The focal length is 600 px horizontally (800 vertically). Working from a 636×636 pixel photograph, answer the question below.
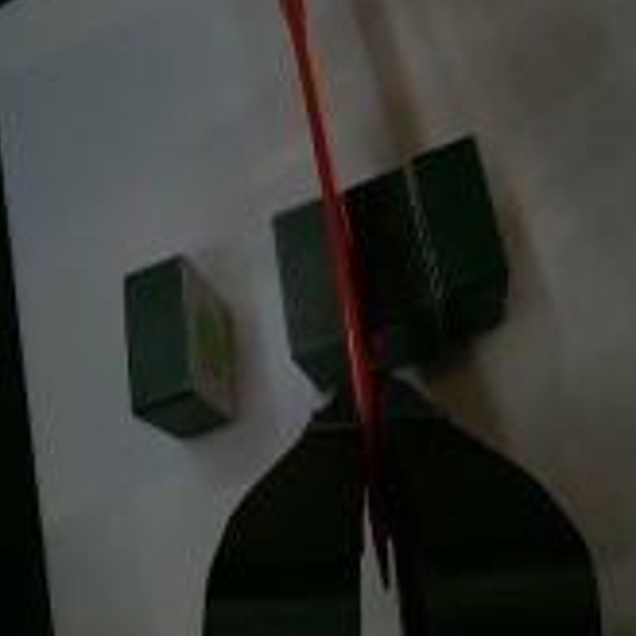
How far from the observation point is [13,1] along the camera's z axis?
28.7 cm

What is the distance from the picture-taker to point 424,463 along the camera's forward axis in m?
0.10

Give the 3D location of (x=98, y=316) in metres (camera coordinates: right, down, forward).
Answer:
(-0.081, -0.001, 0.224)

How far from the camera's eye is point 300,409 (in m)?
0.19

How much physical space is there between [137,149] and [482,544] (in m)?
0.20

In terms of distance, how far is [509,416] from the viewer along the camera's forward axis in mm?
174

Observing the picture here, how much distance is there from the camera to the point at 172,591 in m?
0.19

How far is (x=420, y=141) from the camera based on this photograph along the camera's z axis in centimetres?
20.7

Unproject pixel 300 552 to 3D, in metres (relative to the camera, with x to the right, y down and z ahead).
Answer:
(-0.002, 0.023, 0.078)

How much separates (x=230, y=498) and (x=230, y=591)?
0.12m

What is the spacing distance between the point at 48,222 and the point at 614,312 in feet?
0.69

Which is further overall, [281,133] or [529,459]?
[281,133]

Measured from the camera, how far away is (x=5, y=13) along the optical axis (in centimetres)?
28.6

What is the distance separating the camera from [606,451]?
0.537 ft

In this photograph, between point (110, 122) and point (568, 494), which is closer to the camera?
point (568, 494)

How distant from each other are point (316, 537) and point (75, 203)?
19.6cm

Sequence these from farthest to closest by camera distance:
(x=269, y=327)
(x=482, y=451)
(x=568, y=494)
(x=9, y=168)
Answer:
(x=9, y=168), (x=269, y=327), (x=568, y=494), (x=482, y=451)

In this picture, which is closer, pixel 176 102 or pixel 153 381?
pixel 153 381

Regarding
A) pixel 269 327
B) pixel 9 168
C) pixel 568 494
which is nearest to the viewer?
pixel 568 494

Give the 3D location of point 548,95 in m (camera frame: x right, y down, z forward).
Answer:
(0.078, -0.057, 0.198)

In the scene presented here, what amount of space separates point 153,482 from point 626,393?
0.486 feet

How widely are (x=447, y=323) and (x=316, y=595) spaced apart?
4.07 inches

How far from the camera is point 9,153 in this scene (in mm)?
261
